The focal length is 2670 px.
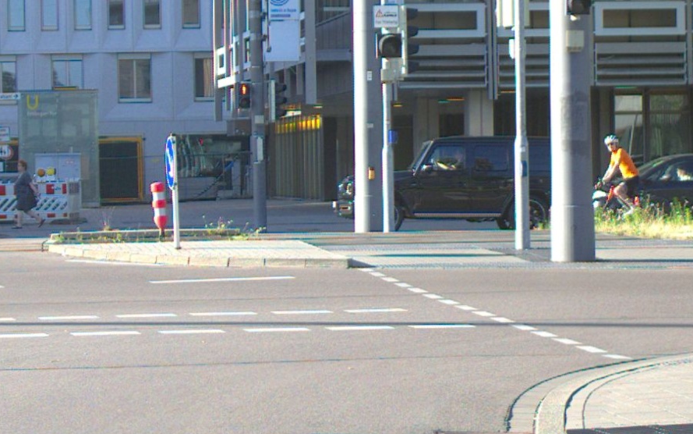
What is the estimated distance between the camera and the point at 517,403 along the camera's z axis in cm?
1540

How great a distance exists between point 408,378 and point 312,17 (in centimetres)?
5022

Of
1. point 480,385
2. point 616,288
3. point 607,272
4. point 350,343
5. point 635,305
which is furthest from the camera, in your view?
point 607,272

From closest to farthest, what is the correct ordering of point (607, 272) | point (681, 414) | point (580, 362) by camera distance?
point (681, 414) → point (580, 362) → point (607, 272)

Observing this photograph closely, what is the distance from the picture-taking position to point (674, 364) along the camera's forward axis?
60.2 feet

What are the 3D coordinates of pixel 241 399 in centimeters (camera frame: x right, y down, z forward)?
(-61, 105, 1556)

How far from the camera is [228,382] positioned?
16.8 metres

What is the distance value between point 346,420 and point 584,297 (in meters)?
10.3

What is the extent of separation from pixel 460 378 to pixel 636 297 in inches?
306

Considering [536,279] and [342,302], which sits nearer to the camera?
[342,302]

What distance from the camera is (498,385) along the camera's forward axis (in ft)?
54.0

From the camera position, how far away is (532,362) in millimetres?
18380

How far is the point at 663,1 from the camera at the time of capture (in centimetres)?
6642

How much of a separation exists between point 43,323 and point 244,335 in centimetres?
224

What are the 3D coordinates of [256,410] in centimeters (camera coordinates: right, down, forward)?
(-50, 108, 1496)

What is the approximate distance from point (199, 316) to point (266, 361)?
14.7ft

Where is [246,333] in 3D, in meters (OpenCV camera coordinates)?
(-0.78, 0.90, 20.85)

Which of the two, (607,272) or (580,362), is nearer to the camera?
(580,362)

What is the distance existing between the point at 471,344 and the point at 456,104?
5535 centimetres

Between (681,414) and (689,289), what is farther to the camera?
(689,289)

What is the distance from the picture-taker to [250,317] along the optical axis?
74.3ft

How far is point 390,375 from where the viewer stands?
17193mm

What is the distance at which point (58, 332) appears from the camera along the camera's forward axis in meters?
20.9
